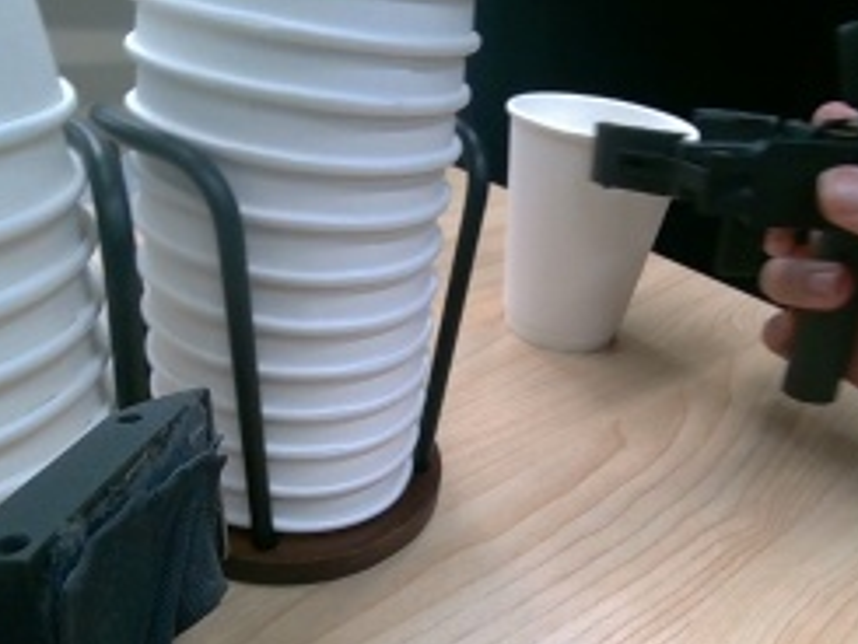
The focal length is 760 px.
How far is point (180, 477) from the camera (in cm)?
8.6
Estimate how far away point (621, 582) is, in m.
0.256
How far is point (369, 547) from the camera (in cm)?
24.1
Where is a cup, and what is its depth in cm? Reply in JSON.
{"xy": [583, 229], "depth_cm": 34.7}
